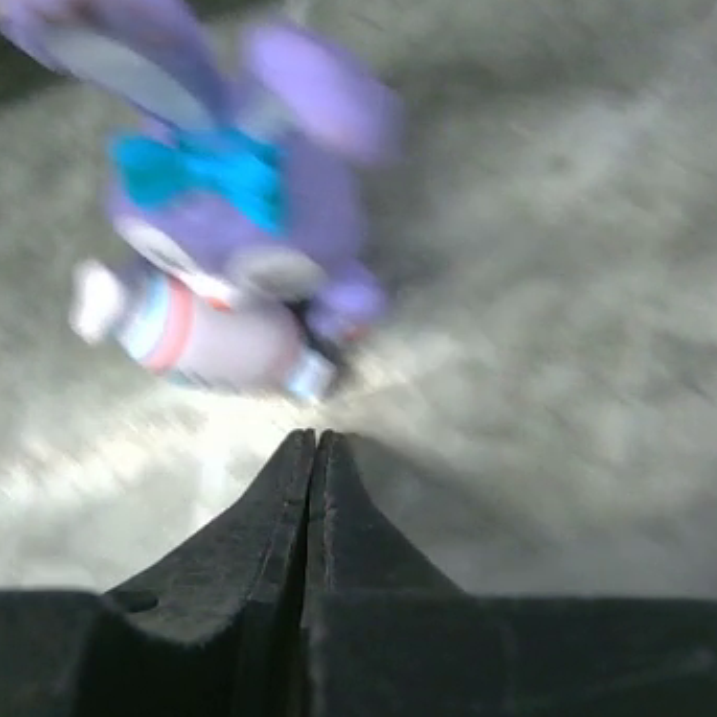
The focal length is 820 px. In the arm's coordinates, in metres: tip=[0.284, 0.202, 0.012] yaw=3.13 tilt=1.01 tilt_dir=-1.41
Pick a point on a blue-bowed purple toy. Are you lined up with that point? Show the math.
Blue-bowed purple toy: at (226, 253)
Going straight down, the gripper lands at: (324, 454)
Error right in the image ≈ 0.001 m
Error up in the image ≈ 0.027 m
Image right, in the arm's axes = (cos(yaw), sin(yaw)) = (cos(3.13), sin(3.13)) = (-1.000, 0.012)
Image up, in the arm's axes = (-sin(yaw), cos(yaw)) = (-0.012, -1.000)
Move = error right × image right + error up × image up = 0.001 × (-1.000, 0.012) + 0.027 × (-0.012, -1.000) = (-0.001, -0.027) m
Goal = tip + move = (0.284, 0.202) + (-0.001, -0.027) = (0.283, 0.175) m
Length of the move = √((-0.001)² + (-0.027)²) = 0.027 m
Lined up (within 0.02 m)? 0.027 ≥ 0.02, so no
